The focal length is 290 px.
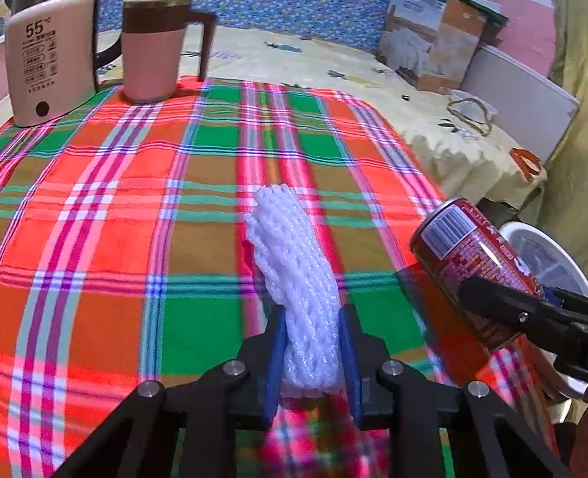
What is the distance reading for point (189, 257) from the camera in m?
0.162

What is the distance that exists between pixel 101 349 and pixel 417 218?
0.826ft

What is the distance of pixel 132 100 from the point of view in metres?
0.286

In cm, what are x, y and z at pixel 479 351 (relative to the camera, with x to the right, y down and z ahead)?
(12.6, 7.8, 15.5)

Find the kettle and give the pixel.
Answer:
(56, 59)

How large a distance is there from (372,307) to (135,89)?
346mm

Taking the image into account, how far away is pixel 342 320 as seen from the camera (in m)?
0.109

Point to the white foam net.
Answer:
[297, 286]

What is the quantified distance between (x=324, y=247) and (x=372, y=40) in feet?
5.065

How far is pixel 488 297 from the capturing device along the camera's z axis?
112 millimetres

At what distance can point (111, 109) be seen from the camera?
26.3 cm

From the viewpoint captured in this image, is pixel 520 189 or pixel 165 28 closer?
pixel 165 28

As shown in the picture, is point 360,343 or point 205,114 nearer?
point 360,343

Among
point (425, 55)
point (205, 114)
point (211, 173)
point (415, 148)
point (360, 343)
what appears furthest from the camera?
point (425, 55)

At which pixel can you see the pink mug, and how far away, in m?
(156, 49), 0.243 m

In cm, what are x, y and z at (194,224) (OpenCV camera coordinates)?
(-6.5, -1.0, 18.0)

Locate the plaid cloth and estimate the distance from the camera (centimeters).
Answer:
(107, 245), 15.2 centimeters

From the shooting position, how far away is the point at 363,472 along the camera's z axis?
9.8 centimetres

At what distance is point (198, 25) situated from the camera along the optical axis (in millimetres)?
998

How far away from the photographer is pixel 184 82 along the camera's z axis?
0.348m

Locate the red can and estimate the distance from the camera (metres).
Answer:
[469,258], 0.129 metres

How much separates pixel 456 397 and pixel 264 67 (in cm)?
85.8
